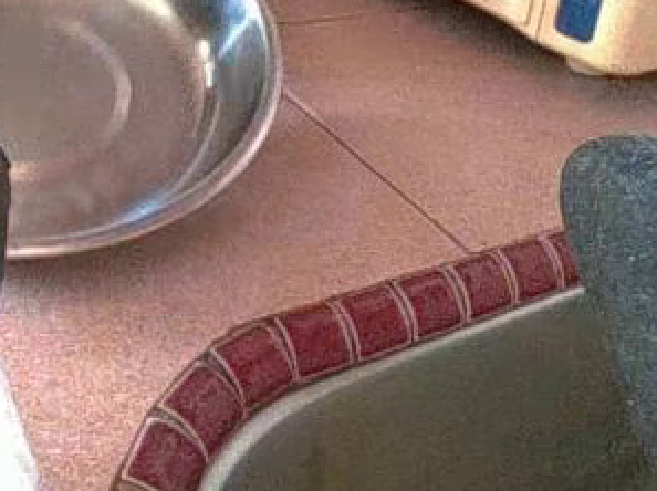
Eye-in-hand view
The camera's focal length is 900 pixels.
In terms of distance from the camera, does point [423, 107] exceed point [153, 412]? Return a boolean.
true
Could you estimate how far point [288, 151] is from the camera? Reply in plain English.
Looks like 12.8 inches.
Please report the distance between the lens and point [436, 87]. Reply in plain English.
I'd estimate 14.9 inches.
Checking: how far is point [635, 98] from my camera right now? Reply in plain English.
Point [635, 98] sits about 15.3 inches away.
